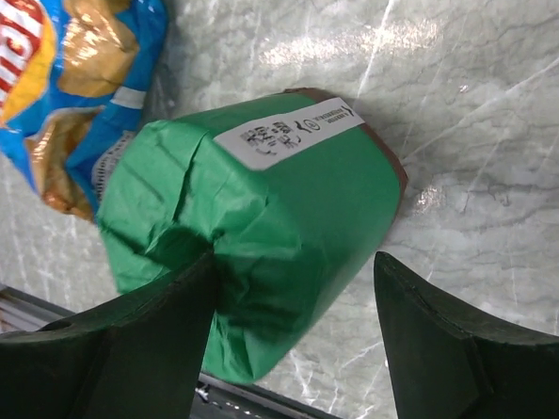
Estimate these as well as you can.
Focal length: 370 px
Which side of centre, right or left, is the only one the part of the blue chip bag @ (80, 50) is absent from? right
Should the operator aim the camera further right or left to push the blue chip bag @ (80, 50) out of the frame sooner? right
